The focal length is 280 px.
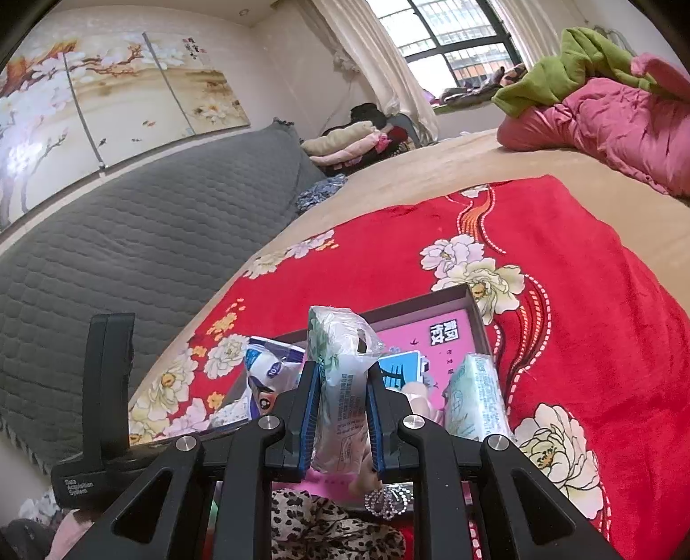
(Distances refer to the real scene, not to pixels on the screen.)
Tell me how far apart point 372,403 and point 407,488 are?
9.3cm

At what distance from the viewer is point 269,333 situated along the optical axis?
45.6 centimetres

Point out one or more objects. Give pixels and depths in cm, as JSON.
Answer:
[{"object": "green-patterned tissue pack", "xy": [342, 380], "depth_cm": 9.7}]

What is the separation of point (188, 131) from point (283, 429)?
1.619 meters

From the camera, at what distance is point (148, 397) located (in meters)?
0.399

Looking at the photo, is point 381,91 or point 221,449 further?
point 381,91

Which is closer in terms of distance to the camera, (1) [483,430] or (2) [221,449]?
(2) [221,449]

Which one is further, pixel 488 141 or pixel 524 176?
pixel 488 141

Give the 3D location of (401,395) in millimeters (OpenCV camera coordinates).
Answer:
(21, 42, 92)

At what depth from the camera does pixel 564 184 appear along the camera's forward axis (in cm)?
42.7

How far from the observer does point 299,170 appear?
1599 millimetres

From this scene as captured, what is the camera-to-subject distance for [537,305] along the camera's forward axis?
23.7 centimetres

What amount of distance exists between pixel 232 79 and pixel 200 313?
1.902 metres

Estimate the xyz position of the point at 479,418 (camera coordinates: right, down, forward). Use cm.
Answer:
(7.6, 7.6, 12.6)

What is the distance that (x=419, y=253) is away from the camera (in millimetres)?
444

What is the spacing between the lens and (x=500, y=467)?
0.170ft

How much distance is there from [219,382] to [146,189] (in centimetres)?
76.9

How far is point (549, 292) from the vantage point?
0.779ft
